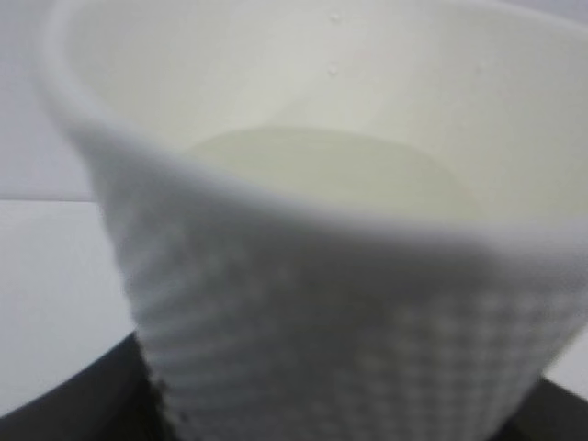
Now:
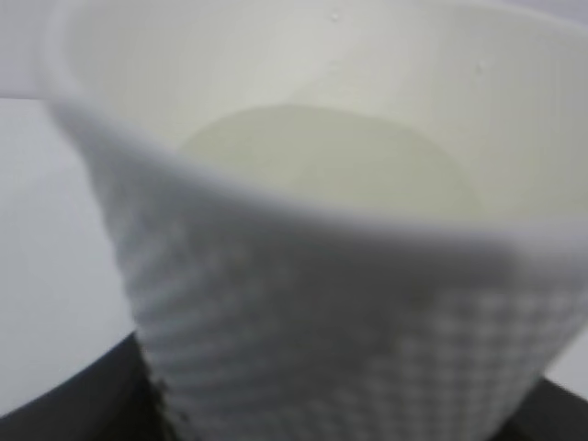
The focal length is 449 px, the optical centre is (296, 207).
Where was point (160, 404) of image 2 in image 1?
on the gripper
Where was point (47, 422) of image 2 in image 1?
on the gripper
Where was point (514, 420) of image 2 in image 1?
on the gripper
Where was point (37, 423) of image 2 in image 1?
on the gripper
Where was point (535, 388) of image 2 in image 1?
on the gripper
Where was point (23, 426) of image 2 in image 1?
on the gripper
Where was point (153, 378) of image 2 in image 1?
on the gripper
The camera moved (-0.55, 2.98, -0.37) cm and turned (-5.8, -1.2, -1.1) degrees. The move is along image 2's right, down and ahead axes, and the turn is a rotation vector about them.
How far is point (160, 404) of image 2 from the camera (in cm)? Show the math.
Match in image 1: it moves with the camera, so can't triangulate
Depth by eye: about 8.6 cm
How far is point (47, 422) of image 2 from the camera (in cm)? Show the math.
Match in image 1: it moves with the camera, so can't triangulate
Depth by eye: about 6.4 cm
